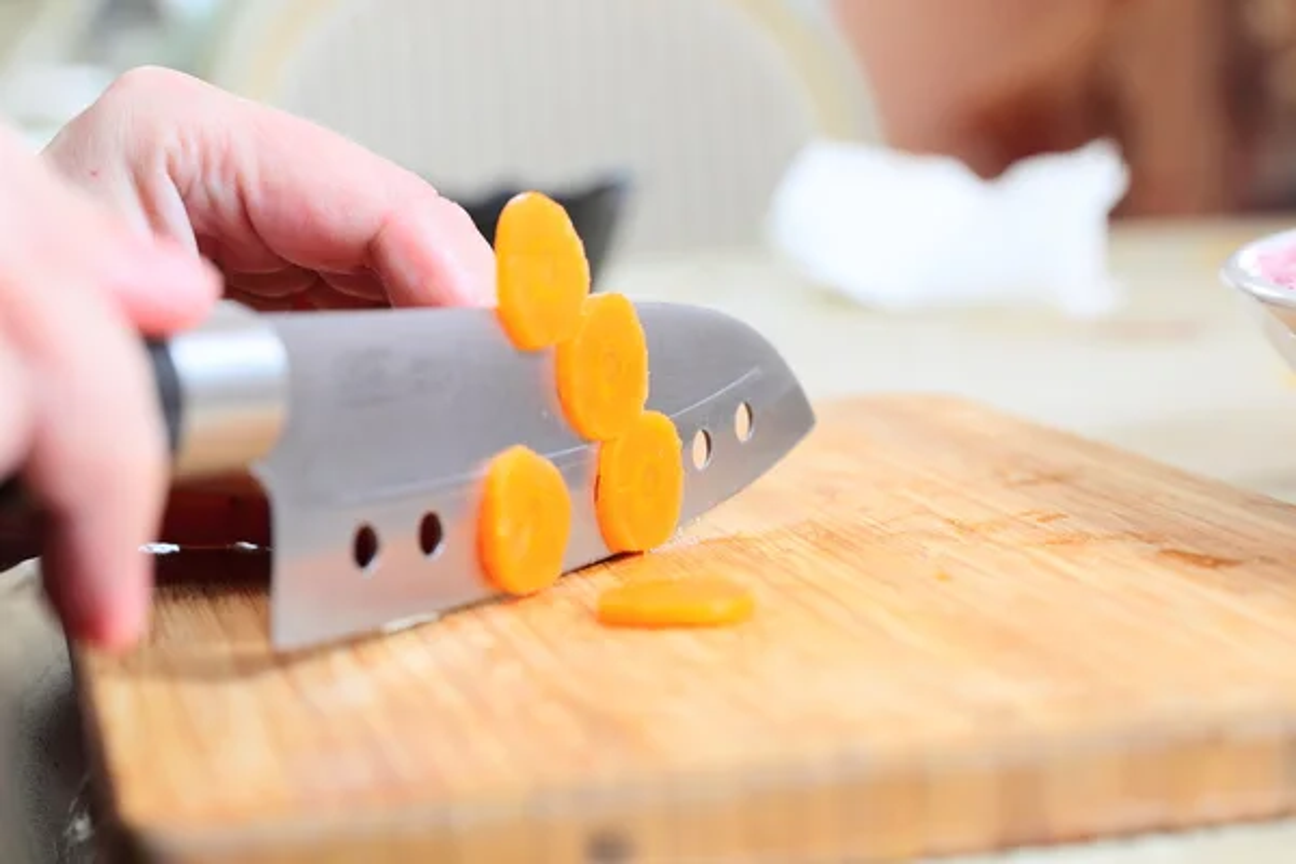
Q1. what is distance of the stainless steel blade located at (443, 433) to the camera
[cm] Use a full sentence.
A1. The z-distance from the camera to the stainless steel blade located at (443, 433) is 42.1 cm.

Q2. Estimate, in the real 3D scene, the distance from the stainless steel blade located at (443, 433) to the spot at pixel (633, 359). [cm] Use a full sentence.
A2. Measured point to point, the stainless steel blade located at (443, 433) and the spot at pixel (633, 359) are 4.8 cm apart.

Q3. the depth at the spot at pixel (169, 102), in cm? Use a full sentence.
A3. The range from the camera to the spot at pixel (169, 102) is 49.7 cm.

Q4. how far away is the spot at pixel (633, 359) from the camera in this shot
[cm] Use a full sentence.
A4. The spot at pixel (633, 359) sits 45.4 cm from the camera.

